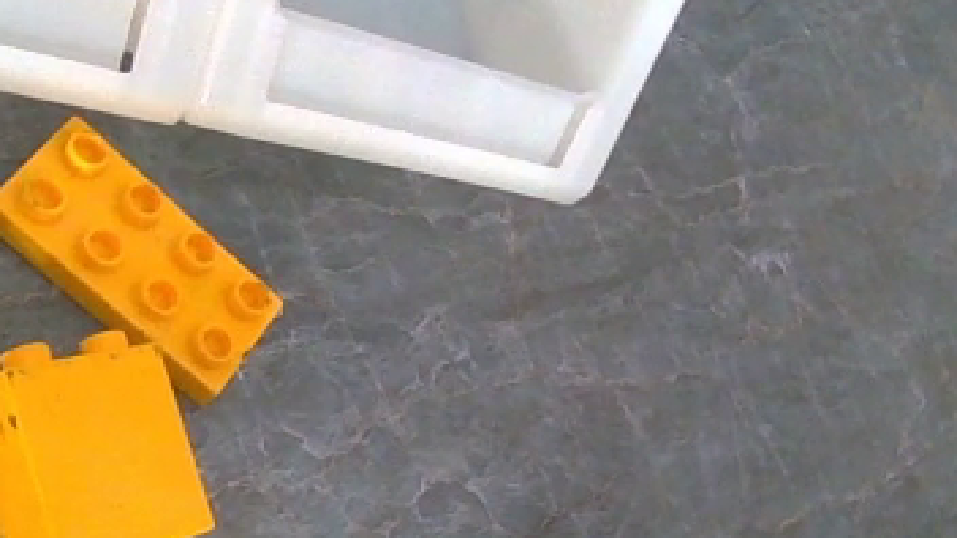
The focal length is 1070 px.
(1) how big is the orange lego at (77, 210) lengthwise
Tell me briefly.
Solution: The real-world length of the orange lego at (77, 210) comes to approximately 6.2 centimetres.
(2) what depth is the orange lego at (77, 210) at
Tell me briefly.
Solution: The camera is separated from the orange lego at (77, 210) by 23.3 centimetres.
